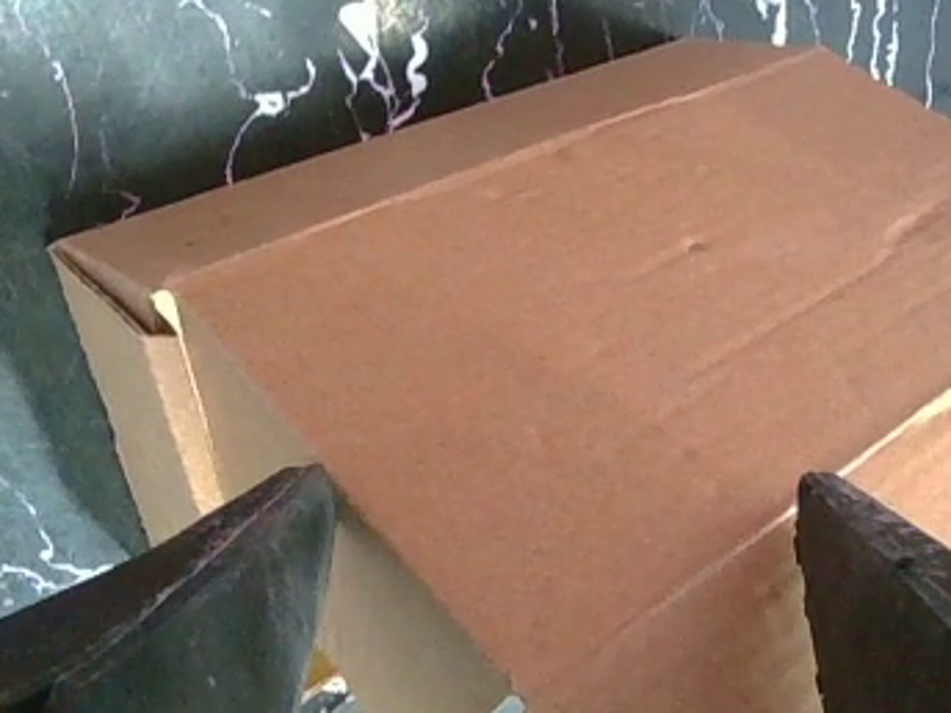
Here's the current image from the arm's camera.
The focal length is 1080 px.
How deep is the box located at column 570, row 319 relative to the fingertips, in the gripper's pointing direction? 3.9 centimeters.
